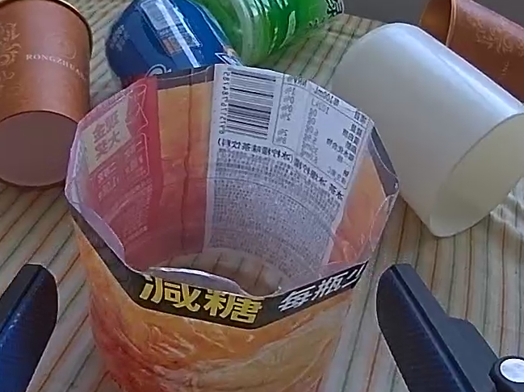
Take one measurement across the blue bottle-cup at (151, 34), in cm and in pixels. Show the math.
Physical span ~ 5.9 cm
Opposite edges: (105, 43), (216, 22)
Apparent span = sqrt((216 - 105)**2 + (43 - 22)**2) = 113 px
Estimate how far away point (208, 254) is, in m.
0.175
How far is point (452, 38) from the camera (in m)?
0.275
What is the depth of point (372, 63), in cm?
23.1
